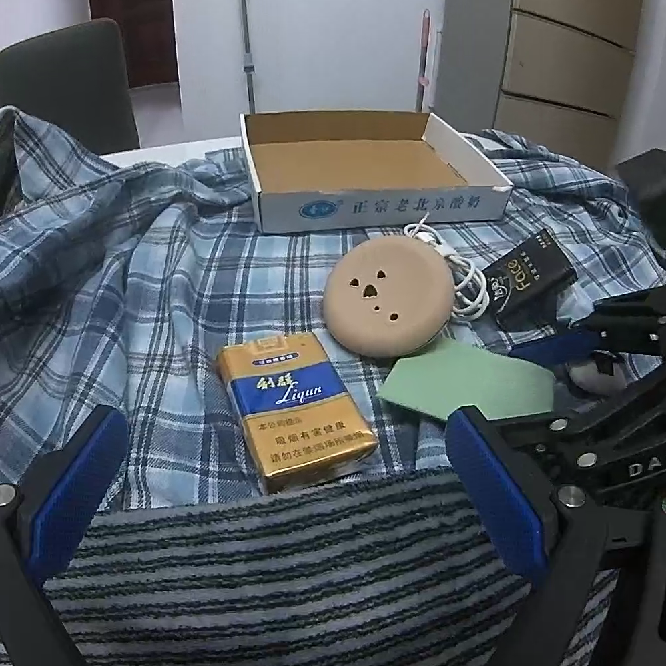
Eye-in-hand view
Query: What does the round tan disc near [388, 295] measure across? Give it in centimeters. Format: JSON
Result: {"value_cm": 7.9}
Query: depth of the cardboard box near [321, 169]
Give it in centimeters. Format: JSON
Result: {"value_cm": 41.9}
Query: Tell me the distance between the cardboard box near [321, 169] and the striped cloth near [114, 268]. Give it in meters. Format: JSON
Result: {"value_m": 0.248}
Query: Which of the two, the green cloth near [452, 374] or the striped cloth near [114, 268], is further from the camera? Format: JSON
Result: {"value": "striped cloth"}
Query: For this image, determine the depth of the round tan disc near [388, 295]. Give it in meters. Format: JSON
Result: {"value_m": 0.241}
